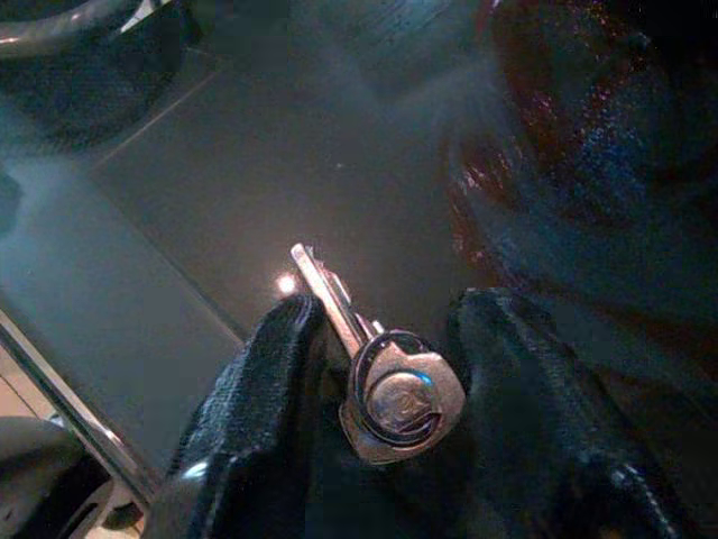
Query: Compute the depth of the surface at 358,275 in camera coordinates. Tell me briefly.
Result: 11.8 cm.
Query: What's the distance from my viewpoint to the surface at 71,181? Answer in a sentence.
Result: It's 13.2 cm away.
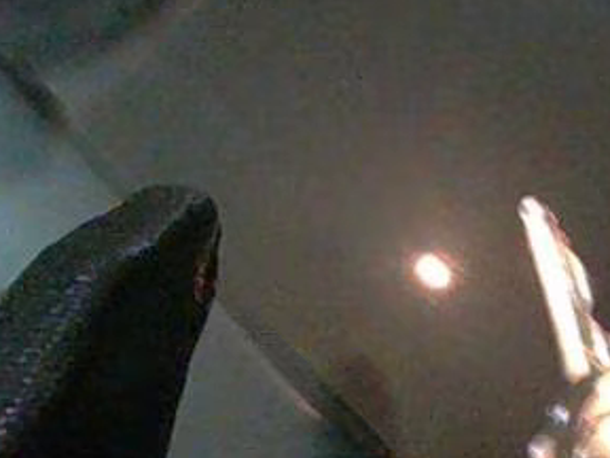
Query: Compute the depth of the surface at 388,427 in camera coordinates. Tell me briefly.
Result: 16.5 cm.
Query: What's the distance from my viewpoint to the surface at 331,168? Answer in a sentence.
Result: It's 18.6 cm away.
